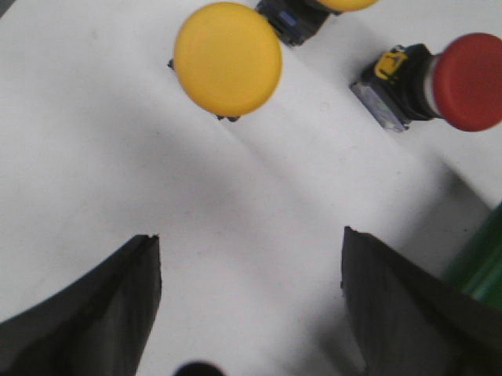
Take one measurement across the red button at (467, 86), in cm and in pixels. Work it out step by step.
Actual size ≈ 3.8 cm
Endpoints: (467, 34), (467, 131)
Size in the image = 131 − 34 = 97 px
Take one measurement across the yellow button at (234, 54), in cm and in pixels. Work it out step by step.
Actual size ≈ 3.8 cm
Endpoints: (180, 82), (275, 35)
Size in the image = √((275 − 180)² + (82 − 35)²) = 106 px
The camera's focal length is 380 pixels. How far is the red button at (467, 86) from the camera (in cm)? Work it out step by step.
Depth = focal length × actual size / size in the image = 380 × 3.8 / 97 = 14.9 cm
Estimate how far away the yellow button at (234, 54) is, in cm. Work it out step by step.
Depth = focal length × actual size / size in the image = 380 × 3.8 / 106 = 13.6 cm
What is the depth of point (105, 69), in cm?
19.9
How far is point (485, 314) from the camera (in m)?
0.073
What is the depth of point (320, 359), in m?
0.242
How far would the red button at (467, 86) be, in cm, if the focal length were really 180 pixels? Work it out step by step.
Depth = focal length × actual size / size in the image = 180 × 3.8 / 97 = 7.1 cm
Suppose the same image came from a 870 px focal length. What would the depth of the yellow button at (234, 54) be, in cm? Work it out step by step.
Depth = focal length × actual size / size in the image = 870 × 3.8 / 106 = 31.2 cm
